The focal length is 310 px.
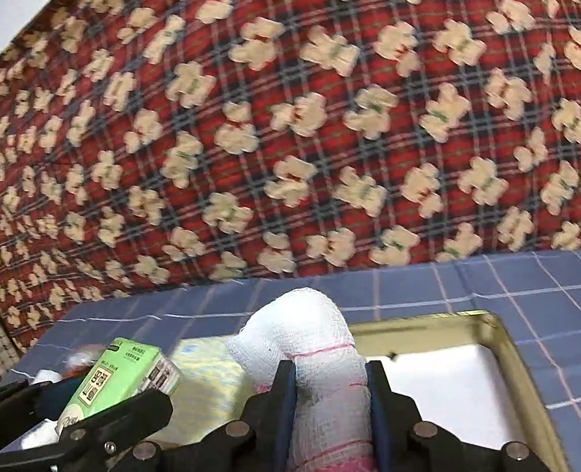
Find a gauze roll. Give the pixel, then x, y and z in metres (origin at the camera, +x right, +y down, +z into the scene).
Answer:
(324, 386), at (0.011, 0.050, 0.095)

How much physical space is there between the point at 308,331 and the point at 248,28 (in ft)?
1.33

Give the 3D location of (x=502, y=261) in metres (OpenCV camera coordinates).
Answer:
(0.315, 0.026, 0.387)

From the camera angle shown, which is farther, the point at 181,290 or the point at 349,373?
the point at 181,290

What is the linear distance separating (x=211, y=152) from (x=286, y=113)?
0.12m

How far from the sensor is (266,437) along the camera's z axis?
0.227 feet

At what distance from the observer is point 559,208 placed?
1.170ft

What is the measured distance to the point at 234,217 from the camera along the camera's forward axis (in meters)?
0.47

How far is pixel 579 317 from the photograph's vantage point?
0.23 meters

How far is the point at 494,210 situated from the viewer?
391 mm

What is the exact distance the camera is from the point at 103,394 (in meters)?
0.10

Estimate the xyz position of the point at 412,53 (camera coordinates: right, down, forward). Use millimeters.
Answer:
(149, -252, 340)

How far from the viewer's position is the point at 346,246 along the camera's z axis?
468 millimetres

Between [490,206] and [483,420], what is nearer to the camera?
[483,420]

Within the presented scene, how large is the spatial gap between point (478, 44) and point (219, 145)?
39.3 centimetres

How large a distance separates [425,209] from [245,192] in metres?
0.26

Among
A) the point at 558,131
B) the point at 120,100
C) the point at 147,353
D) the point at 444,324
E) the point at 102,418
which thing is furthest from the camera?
the point at 120,100

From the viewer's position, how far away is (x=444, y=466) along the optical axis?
4.9 centimetres
